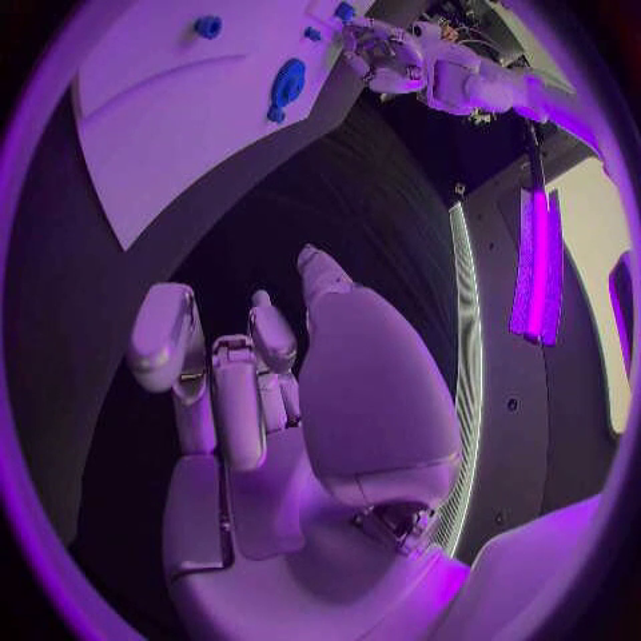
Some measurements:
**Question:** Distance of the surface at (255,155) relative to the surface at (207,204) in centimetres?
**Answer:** 11.2 centimeters

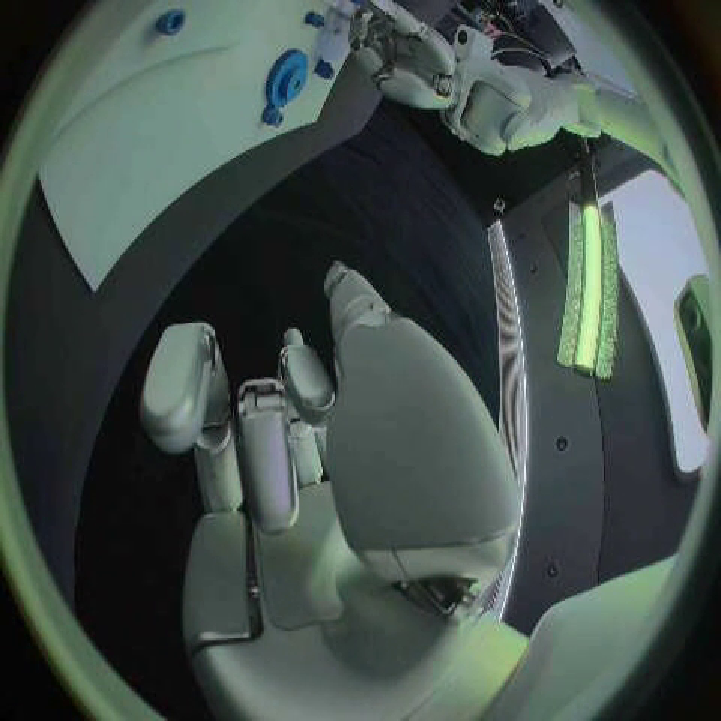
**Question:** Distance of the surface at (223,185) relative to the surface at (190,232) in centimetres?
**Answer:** 6.4 centimeters

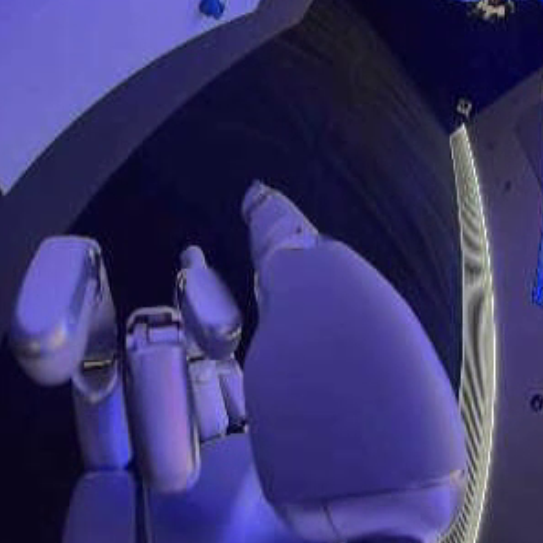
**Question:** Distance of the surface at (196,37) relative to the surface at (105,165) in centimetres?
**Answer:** 16.5 centimeters

